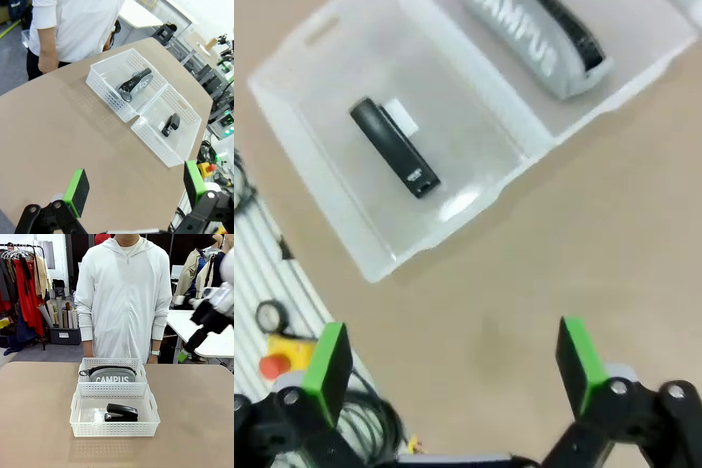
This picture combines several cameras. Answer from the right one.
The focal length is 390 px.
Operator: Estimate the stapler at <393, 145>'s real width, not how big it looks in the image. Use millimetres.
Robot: 31
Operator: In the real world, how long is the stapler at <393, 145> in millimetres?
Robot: 121
